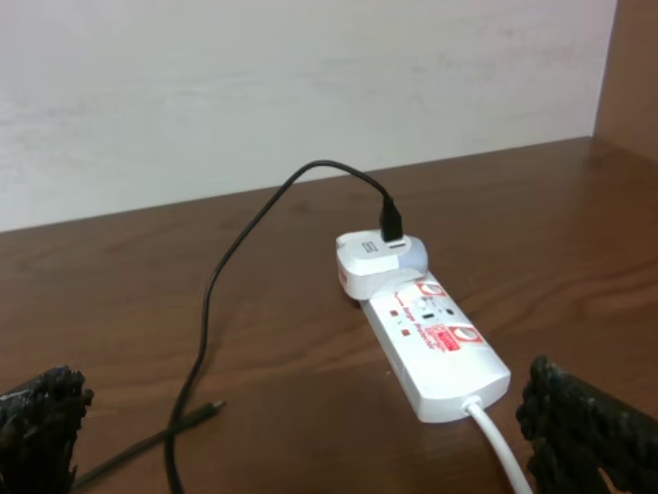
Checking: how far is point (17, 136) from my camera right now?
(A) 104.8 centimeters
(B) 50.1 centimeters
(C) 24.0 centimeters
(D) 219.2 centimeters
B
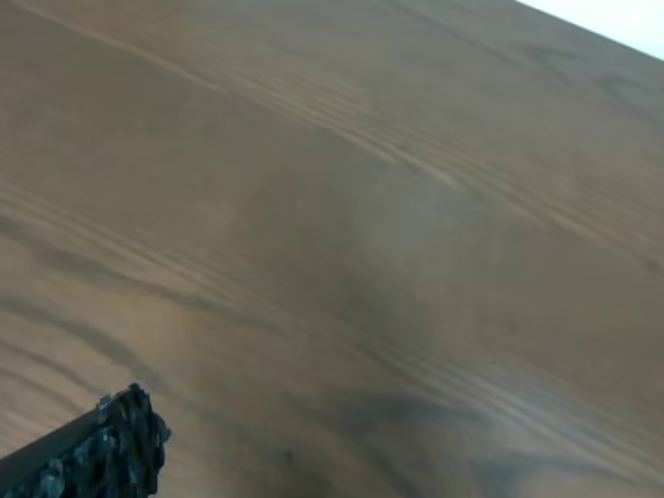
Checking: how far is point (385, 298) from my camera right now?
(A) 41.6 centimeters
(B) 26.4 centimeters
A
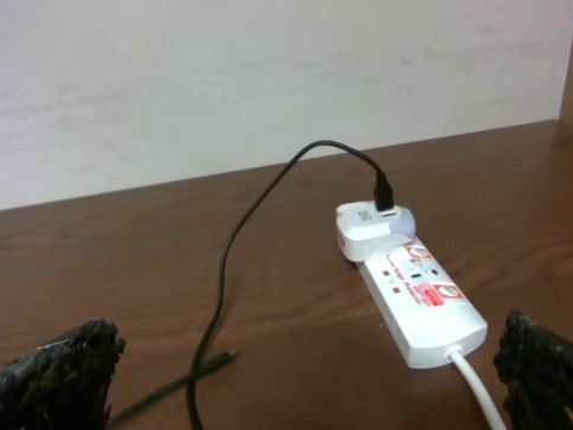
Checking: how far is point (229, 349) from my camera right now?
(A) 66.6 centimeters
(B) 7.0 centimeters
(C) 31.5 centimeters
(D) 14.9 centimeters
C
